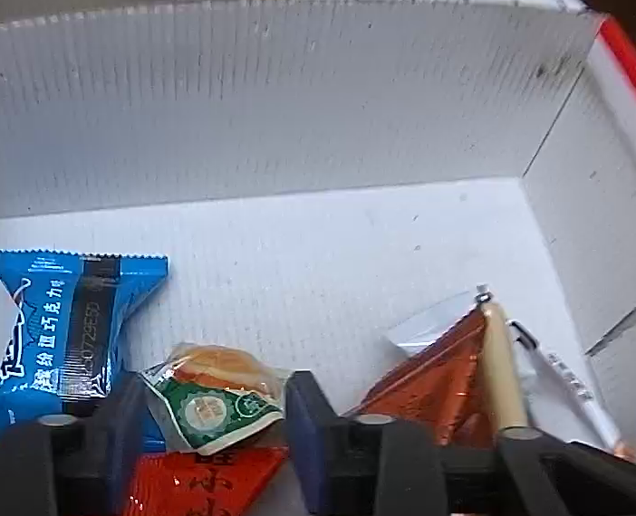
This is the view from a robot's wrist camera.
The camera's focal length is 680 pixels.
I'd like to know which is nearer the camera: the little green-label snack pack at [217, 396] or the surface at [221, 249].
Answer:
The little green-label snack pack at [217, 396] is nearer the lens.
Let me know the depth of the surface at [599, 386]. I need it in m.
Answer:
Looks like 0.274 meters.
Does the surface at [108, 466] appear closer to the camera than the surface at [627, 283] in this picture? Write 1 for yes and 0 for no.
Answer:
1
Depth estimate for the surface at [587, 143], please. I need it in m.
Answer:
Looks like 0.270 meters.
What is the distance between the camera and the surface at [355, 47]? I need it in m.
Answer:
The depth is 0.238 meters.
